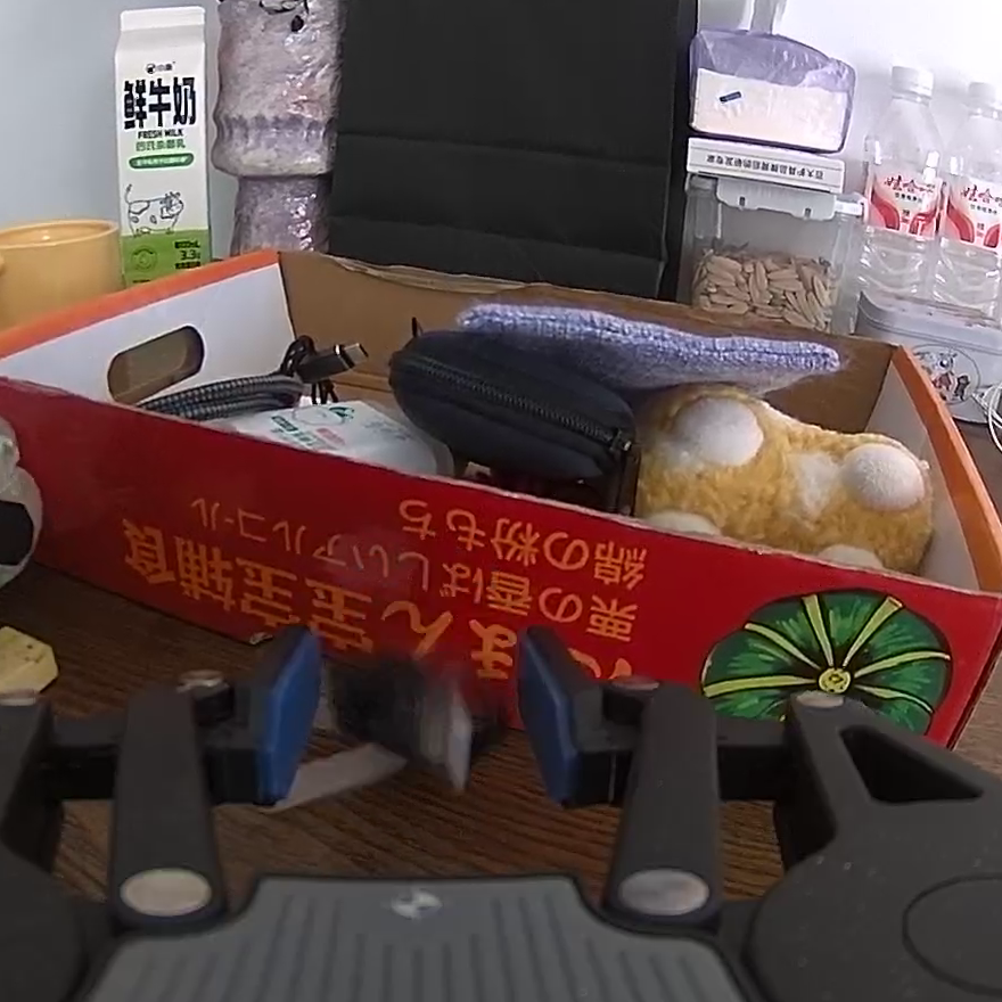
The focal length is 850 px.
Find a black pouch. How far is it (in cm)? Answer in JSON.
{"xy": [508, 410], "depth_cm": 22.4}
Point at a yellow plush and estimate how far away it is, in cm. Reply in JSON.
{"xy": [723, 467], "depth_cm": 22.1}
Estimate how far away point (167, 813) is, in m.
0.067
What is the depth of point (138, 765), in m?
0.074
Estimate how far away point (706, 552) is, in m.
0.173
